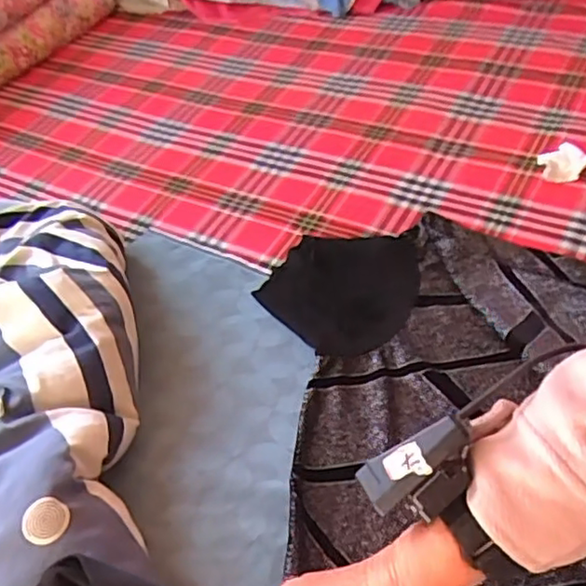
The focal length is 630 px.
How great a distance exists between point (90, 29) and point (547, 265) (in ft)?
3.229

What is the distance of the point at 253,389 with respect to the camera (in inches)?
26.64

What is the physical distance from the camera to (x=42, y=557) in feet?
1.562

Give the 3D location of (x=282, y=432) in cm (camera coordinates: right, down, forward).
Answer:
(-1.0, 14.1, 63.6)

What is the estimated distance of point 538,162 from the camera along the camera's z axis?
0.880 meters

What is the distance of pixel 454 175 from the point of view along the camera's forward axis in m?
0.892

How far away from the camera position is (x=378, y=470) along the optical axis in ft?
1.184

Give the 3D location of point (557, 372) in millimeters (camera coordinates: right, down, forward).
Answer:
(150, 45, 358)

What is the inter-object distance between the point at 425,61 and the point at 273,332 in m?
0.647

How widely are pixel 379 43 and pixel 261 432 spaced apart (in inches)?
32.89

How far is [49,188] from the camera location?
0.964 m

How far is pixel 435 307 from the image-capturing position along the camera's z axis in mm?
713

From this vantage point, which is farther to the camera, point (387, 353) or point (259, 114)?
point (259, 114)

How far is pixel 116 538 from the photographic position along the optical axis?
19.78 inches

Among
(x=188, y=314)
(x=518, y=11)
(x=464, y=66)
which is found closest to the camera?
(x=188, y=314)

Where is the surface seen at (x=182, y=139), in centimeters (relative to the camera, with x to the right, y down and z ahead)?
(-18.0, -25.0, 103.2)

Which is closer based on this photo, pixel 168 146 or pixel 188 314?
pixel 188 314

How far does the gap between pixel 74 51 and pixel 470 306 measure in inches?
36.46

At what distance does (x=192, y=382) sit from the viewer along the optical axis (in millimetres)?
695

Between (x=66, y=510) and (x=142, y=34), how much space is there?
3.398ft

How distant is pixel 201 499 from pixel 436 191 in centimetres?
51.5

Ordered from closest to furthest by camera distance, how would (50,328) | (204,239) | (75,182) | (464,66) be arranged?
(50,328) < (204,239) < (75,182) < (464,66)

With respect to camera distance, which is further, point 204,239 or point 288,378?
point 204,239
